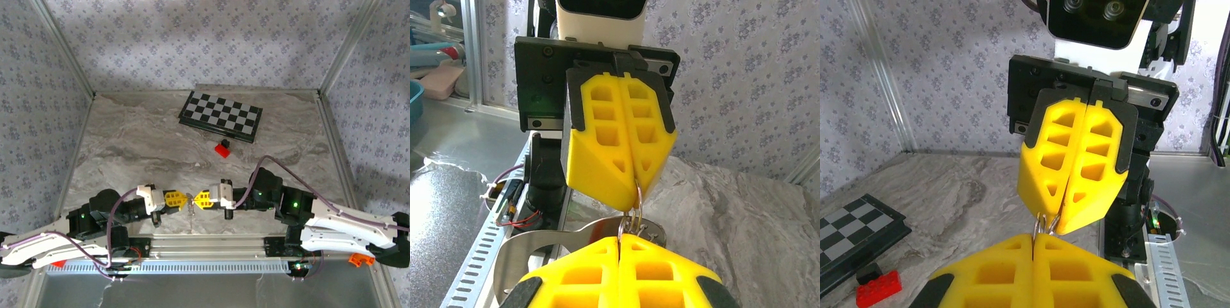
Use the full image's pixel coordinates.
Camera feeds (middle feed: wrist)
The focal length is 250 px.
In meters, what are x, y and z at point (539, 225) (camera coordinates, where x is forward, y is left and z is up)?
(0.428, 0.132, -0.122)

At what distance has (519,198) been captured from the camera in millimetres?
476

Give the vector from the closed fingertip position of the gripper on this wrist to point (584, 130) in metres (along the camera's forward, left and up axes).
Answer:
(0.012, 0.014, 0.045)

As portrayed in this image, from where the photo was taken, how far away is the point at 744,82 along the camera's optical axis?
0.653 metres

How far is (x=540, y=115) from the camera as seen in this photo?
0.161 metres

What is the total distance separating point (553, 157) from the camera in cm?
38.7

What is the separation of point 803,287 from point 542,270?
60.6cm

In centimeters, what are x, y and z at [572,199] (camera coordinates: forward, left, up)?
(50.1, 8.7, -9.1)

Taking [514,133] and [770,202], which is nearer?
[514,133]

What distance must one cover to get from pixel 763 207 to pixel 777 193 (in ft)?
0.372

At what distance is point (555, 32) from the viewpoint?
0.778 feet

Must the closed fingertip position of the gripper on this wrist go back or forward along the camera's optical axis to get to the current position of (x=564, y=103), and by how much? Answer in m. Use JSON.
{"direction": "forward", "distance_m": 0.049}

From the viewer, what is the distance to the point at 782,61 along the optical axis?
2.032 ft

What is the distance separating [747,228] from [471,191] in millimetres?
587

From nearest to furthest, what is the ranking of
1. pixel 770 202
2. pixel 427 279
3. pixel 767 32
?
1. pixel 427 279
2. pixel 767 32
3. pixel 770 202

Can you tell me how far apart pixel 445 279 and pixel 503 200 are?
5.87 inches

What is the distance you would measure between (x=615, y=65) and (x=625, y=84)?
1.5 centimetres

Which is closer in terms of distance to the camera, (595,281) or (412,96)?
(595,281)

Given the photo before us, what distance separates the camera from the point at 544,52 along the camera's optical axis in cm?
13.2

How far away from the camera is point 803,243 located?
0.578 metres

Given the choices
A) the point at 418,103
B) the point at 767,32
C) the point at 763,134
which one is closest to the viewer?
the point at 418,103

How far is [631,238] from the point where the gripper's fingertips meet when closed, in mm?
9

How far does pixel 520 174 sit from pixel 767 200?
63.4 cm

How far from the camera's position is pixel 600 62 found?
14.1cm

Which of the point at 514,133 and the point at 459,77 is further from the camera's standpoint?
the point at 459,77

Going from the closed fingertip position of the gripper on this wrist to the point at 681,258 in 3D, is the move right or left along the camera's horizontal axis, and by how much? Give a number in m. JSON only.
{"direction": "right", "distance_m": 0.018}

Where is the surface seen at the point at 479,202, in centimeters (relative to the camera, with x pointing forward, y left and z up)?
(44.2, 24.3, -8.6)
